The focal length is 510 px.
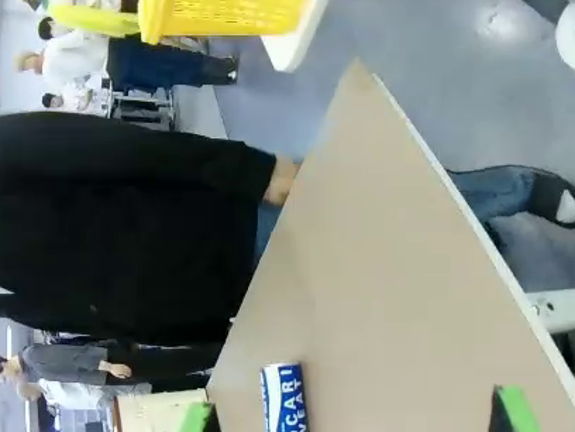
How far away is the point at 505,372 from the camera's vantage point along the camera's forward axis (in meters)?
0.33

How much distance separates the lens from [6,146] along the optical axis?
73.8cm

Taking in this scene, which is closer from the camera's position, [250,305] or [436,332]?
[436,332]

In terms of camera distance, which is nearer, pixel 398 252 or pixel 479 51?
pixel 398 252

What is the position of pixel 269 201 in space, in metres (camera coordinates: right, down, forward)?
(-0.032, -0.027, 0.908)

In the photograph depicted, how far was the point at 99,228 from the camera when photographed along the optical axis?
813mm

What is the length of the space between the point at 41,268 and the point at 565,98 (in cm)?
131.4

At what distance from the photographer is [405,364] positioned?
0.44 m

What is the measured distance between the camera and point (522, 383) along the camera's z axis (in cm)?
31.7

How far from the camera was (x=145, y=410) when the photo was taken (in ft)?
3.16

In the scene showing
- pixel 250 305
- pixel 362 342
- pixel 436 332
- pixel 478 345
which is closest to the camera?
pixel 478 345

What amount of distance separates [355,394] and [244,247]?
45.6 centimetres

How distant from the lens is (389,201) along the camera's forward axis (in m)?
0.47

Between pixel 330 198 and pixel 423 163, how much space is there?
0.544 feet

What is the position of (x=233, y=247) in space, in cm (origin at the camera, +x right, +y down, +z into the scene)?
(-9.8, 5.7, 91.2)

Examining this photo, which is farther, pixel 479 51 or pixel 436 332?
pixel 479 51

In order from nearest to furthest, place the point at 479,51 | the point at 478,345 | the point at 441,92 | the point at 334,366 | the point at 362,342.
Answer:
the point at 478,345 < the point at 362,342 < the point at 334,366 < the point at 479,51 < the point at 441,92

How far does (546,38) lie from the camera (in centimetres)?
127.1

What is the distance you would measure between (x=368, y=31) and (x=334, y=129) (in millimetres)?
1737

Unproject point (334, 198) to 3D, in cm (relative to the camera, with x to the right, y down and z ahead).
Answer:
(5.3, -2.0, 57.2)

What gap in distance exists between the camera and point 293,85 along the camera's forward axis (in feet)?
9.22

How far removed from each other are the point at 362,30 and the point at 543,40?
1.03 m

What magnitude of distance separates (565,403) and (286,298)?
0.44 m
